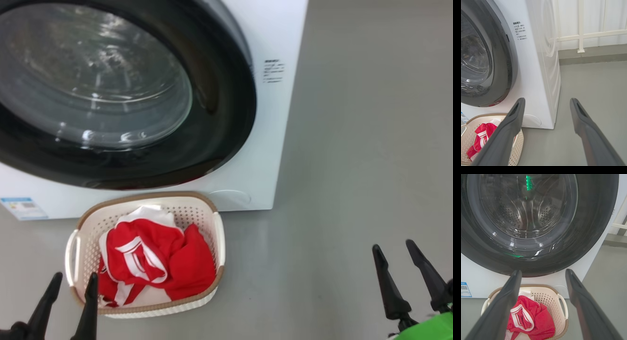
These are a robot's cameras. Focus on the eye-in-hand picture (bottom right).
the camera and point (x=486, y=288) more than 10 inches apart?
Yes.
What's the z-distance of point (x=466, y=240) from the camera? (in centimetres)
Approximately 33.6 centimetres.
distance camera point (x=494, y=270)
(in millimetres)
Approximately 414 millimetres.
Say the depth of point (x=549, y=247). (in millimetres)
Approximately 408 millimetres.
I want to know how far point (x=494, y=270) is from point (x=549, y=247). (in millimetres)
Approximately 220 millimetres.
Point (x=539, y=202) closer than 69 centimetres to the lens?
Yes.
